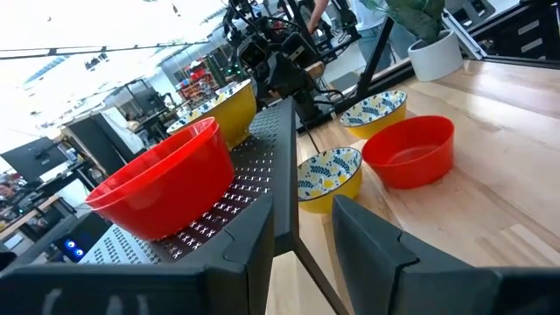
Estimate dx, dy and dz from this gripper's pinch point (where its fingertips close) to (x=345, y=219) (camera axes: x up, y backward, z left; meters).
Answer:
(0.000, 0.019, -0.010)

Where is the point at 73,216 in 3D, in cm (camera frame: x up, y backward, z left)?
(-64.1, -318.4, 237.8)

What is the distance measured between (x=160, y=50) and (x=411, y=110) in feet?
15.734

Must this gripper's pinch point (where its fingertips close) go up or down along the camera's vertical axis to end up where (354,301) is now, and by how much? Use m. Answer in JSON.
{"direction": "down", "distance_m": 0.023}

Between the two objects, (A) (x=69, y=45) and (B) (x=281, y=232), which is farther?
(A) (x=69, y=45)

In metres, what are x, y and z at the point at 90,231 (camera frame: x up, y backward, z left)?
(-0.739, -2.910, 1.990)

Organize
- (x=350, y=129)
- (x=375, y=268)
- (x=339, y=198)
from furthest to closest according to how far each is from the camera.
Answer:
(x=350, y=129)
(x=339, y=198)
(x=375, y=268)

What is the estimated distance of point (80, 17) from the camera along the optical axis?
3.861 metres

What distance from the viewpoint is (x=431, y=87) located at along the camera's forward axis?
0.554 meters

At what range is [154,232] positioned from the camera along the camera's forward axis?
19.7cm

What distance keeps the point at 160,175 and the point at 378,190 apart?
273 millimetres

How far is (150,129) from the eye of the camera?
3686 mm

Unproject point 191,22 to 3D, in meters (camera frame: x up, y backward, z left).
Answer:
(2.166, -4.424, 1.434)

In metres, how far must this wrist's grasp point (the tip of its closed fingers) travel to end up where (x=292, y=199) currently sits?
0.067

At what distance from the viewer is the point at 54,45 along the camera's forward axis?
12.675ft

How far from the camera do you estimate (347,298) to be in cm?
25.6

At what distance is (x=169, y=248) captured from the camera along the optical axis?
181 mm

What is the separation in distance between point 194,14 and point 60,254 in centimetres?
368.8

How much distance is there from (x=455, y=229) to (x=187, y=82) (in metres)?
4.300

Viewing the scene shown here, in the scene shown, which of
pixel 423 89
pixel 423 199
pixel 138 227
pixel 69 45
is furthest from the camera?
pixel 69 45

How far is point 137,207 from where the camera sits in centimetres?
18.6

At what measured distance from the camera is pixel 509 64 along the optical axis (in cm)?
48.0

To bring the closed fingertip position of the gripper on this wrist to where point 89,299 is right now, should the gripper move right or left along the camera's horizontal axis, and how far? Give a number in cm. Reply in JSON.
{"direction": "left", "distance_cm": 3.5}

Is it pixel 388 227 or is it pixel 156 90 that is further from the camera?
pixel 156 90

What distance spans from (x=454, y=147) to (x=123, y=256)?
38.2cm

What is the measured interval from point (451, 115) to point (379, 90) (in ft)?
0.898

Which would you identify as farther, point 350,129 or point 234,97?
point 350,129
